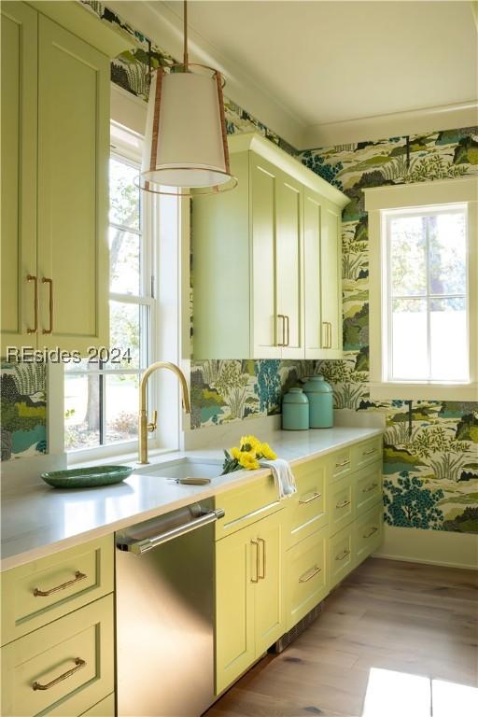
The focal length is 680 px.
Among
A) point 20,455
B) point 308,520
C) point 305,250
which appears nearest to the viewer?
point 20,455

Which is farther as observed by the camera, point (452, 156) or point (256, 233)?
point (452, 156)

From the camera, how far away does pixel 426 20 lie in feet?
10.4

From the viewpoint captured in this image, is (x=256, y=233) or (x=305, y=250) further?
(x=305, y=250)

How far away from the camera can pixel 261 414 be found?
4.10 metres

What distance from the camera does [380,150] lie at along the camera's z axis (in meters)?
4.53

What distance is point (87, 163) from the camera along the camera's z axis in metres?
2.20

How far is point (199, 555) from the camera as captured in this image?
227cm

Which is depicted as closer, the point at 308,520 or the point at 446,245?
the point at 308,520

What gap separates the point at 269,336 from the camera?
3471 millimetres

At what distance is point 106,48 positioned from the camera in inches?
89.5

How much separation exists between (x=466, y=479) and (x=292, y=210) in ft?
6.65

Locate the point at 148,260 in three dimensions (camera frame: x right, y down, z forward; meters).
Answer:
(-0.43, -0.47, 3.21)

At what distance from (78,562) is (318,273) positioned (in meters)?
2.85

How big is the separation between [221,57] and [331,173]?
4.75 ft

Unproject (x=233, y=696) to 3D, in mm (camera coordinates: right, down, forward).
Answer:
(-20, 1298, 2592)

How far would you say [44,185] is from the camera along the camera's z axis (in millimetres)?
2008

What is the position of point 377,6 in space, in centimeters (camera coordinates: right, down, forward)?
(62, -158, 303)

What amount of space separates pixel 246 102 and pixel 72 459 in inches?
90.7

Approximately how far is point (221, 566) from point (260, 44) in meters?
2.51

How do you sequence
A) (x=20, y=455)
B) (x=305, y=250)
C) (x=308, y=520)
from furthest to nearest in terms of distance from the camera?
(x=305, y=250) > (x=308, y=520) > (x=20, y=455)

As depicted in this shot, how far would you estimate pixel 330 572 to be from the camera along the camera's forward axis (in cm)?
351

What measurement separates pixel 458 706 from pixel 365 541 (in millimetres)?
1630
